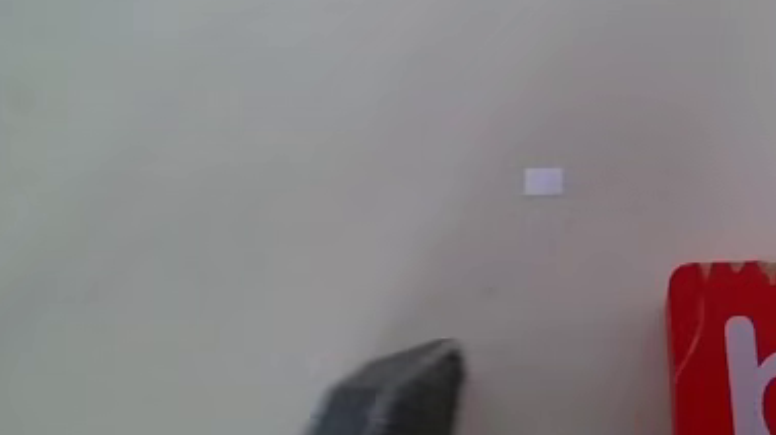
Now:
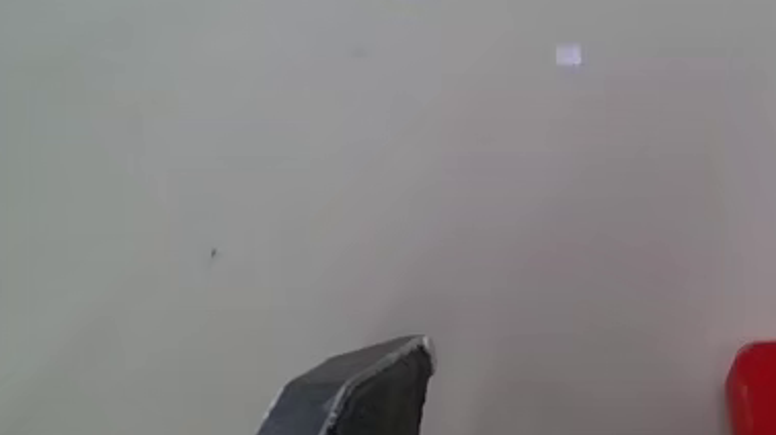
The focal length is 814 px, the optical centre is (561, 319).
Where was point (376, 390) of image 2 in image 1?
on the gripper
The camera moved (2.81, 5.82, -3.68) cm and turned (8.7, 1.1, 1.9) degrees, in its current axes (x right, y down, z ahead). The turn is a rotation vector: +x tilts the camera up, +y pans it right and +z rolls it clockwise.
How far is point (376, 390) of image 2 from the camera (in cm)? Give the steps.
Same point in image 1: it moves with the camera, so can't triangulate
Depth by eye ≈ 8.0 cm
